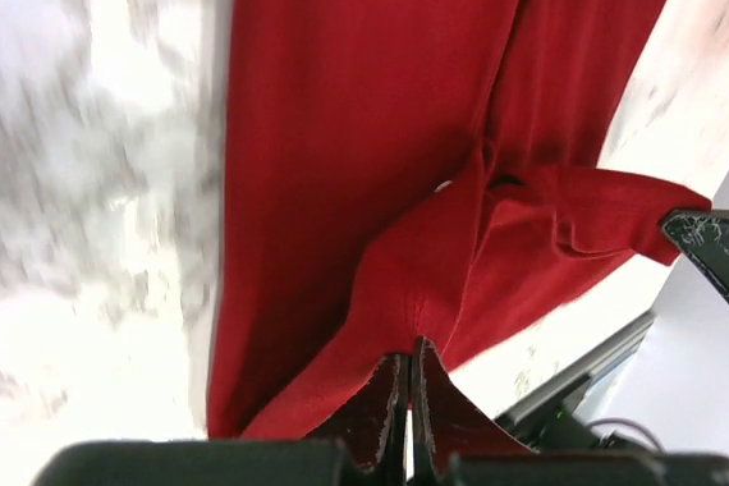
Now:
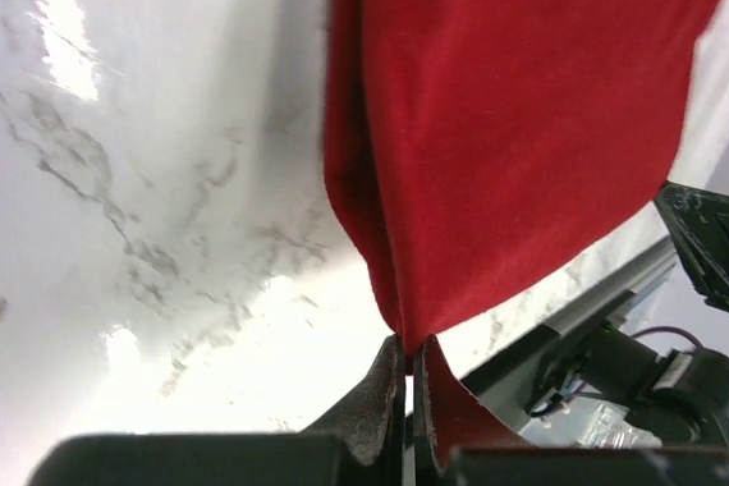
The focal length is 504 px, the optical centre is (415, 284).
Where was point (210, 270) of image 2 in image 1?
hidden
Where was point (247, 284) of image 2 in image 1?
hidden
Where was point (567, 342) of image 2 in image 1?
[522, 425]
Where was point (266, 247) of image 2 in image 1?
hidden
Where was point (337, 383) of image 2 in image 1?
out of view
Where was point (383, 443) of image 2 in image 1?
on the gripper
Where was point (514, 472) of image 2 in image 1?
on the gripper
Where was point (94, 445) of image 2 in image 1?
on the gripper
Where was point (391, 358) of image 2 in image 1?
on the gripper
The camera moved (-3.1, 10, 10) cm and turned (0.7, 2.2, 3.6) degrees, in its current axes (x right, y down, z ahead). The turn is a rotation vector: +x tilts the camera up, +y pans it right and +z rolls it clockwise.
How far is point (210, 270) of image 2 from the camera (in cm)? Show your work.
Same point in image 1: hidden, so can't triangulate
Estimated depth ≈ 13.8 cm
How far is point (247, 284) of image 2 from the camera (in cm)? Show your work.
Same point in image 1: hidden, so can't triangulate
Estimated depth ≈ 15.0 cm
